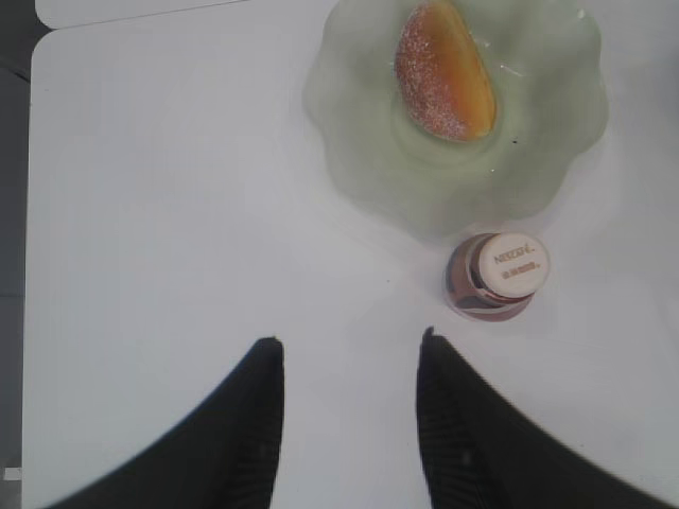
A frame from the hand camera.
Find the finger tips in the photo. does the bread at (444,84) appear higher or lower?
higher
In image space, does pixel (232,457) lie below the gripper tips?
yes
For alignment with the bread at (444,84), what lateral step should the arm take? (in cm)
right by 7.0 cm
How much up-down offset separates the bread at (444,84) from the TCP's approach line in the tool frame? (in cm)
up by 4.0 cm
